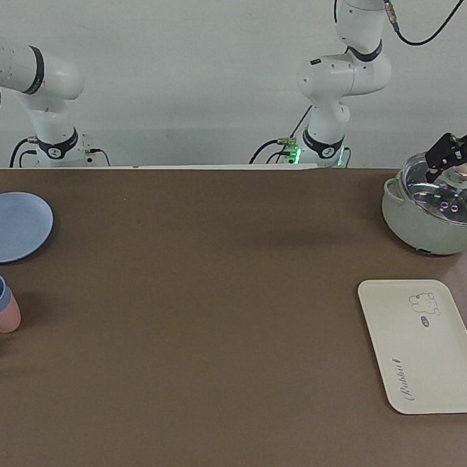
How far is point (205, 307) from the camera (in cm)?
99.1
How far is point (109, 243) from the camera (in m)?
1.09
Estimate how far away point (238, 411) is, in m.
0.86
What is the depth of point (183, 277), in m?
1.03
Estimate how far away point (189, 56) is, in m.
1.62
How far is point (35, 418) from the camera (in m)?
0.84
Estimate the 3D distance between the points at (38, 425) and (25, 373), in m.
0.11
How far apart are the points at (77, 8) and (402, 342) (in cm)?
143.6
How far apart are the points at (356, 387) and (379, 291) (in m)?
0.25
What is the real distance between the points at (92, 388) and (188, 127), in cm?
132.8
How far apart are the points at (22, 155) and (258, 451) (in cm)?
115.5
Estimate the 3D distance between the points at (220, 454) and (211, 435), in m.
0.04
